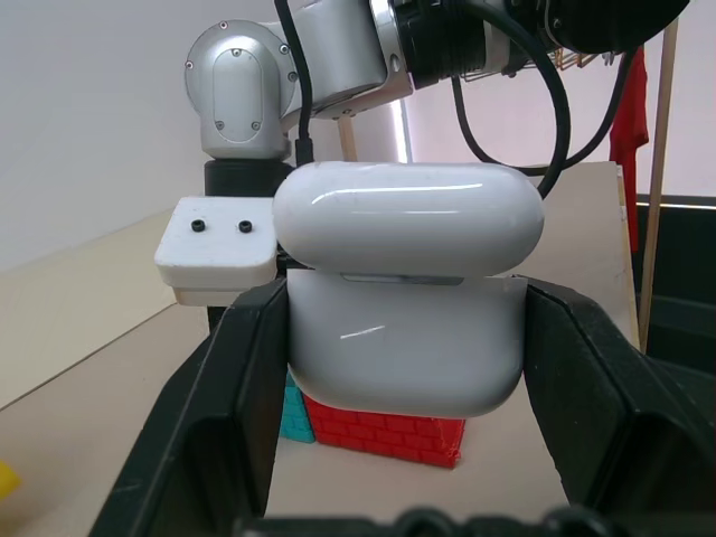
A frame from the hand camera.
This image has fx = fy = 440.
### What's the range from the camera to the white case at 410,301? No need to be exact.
0.09 meters

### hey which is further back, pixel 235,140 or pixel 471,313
Pixel 235,140

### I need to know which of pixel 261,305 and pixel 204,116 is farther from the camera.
Pixel 204,116

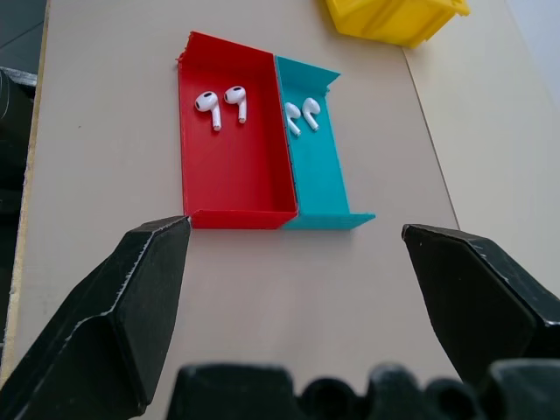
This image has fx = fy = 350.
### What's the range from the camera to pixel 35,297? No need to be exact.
0.18 meters

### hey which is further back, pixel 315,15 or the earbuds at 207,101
Pixel 315,15

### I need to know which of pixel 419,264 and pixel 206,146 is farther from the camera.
Pixel 206,146

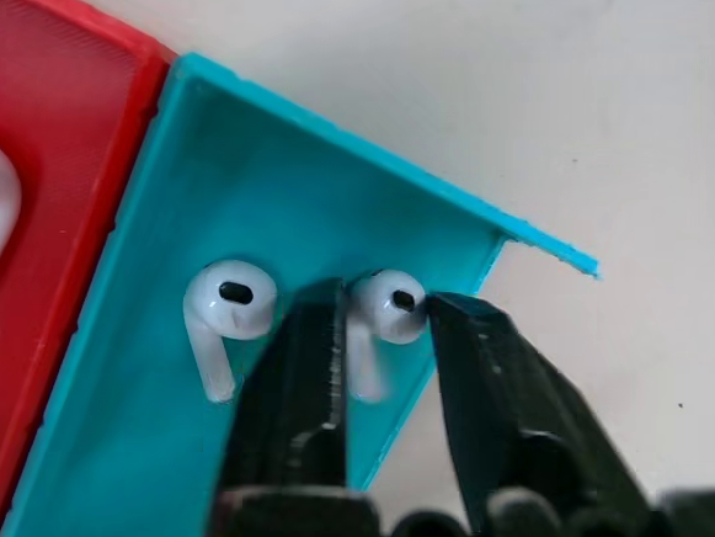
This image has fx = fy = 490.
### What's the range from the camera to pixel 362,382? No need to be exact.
0.10 meters

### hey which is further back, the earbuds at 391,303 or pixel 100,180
The earbuds at 391,303

